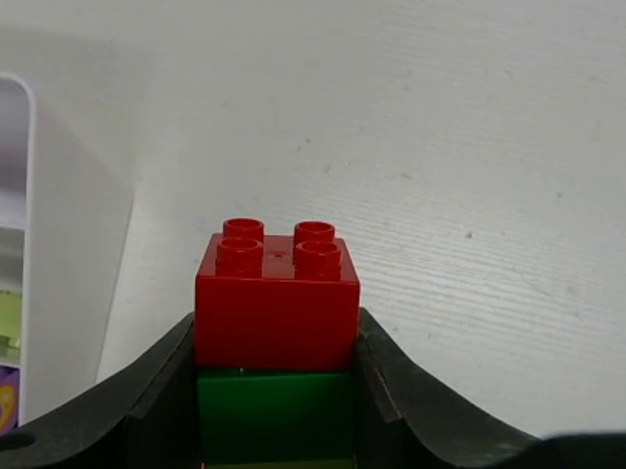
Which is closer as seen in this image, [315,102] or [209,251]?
[209,251]

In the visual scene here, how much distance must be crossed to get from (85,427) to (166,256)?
254 mm

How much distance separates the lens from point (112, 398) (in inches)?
3.56

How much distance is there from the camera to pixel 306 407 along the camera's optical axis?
12.5cm

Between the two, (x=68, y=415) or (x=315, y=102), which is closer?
(x=68, y=415)

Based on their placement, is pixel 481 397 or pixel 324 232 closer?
pixel 324 232

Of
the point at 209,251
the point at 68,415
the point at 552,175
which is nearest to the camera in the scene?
the point at 68,415

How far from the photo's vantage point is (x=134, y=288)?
0.325m

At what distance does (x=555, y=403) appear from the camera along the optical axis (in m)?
0.317

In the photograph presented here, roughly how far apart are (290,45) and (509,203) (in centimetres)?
15.1

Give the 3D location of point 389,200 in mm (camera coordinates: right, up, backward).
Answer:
(42, 18, -335)

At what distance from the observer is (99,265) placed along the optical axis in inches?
11.52

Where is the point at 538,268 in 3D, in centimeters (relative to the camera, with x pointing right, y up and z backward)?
(12.1, -1.8, -33.0)

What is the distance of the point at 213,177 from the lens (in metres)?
0.337

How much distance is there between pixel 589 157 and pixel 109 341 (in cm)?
28.0

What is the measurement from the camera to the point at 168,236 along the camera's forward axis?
0.330 metres

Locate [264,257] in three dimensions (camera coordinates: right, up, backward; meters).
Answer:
(-0.010, -0.005, -0.131)

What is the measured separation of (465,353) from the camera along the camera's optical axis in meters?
0.321

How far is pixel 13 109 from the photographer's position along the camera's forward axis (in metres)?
0.231

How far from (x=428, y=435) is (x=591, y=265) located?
0.951 ft

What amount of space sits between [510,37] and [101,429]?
33.8 centimetres

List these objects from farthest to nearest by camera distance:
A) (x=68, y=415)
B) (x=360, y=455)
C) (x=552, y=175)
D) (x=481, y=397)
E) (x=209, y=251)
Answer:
1. (x=552, y=175)
2. (x=481, y=397)
3. (x=209, y=251)
4. (x=360, y=455)
5. (x=68, y=415)

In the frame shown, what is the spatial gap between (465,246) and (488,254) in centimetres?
1.3
